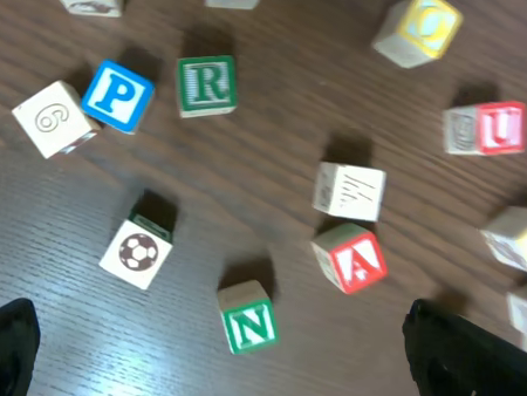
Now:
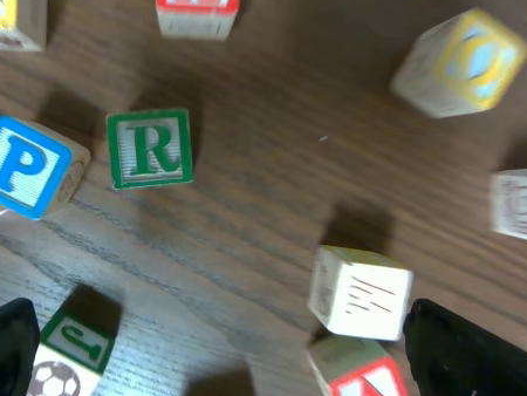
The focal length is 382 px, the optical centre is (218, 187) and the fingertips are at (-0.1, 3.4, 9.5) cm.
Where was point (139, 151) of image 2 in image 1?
[199, 85]
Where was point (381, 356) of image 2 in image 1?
[365, 232]
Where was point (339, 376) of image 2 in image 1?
[335, 246]
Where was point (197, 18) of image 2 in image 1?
out of view
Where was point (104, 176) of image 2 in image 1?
[165, 109]
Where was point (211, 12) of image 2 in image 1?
out of view
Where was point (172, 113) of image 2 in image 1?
[222, 58]
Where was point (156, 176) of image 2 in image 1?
[211, 102]
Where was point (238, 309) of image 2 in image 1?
[261, 211]
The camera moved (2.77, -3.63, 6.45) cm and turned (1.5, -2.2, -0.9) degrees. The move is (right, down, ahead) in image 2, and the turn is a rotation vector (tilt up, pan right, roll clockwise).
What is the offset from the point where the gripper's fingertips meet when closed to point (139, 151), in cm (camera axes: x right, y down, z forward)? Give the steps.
Same point in image 1: (199, 85)
Lens distortion: small
Without the rotation = (199, 85) rotated by (-1.5, 2.2, 0.9) degrees = (215, 96)
Shift in x = 215 − 139 = 76 px
Pixels from centre = 215 − 218 = -3 px
Depth = (focal length × move right − pixels from centre × move ahead) / shift = (382 × 2.77 − (-3) × 6.45) / 76 = (1058.14 − (-19.35)) / 76 = 1077.49 / 76 = 14.2 cm
Right of the camera = (x − centre x) × depth / focal length = (139 − 218) × 14.2 / 382 = -2.9 cm
Down from the camera = (y − centre y) × depth / focal length = (151 − 187) × 14.2 / 382 = -1.3 cm
From the fingertips = (right, down, depth) − fingertips = (-2.9, -1.3, 14.2) − (-0.1, 3.4, 9.5) = (-2.8, -4.7, 4.7) cm
Between the fingers? no
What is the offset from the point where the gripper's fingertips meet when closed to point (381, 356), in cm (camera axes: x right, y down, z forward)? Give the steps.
Same point in image 1: (365, 232)
Lens distortion: small
Without the rotation = (365, 232) rotated by (-1.5, 2.2, 0.9) degrees = (382, 245)
Shift in y = 245 − 356 = -111 px
Pixels from centre = 245 − 187 = 58 px
Depth = (focal length × move down − pixels from centre × move ahead) / shift = (382 × (-3.63) − 58 × 6.45) / (-111) = (-1386.66 − 374.1) / (-111) = -1760.76 / (-111) = 15.9 cm
Right of the camera = (x − centre x) × depth / focal length = (381 − 218) × 15.9 / 382 = 6.8 cm
Down from the camera = (y − centre y) × depth / focal length = (356 − 187) × 15.9 / 382 = 7.0 cm
From the fingertips = (right, down, depth) − fingertips = (6.8, 7.0, 15.9) − (-0.1, 3.4, 9.5) = (6.9, 3.6, 6.4) cm
Between the fingers? no
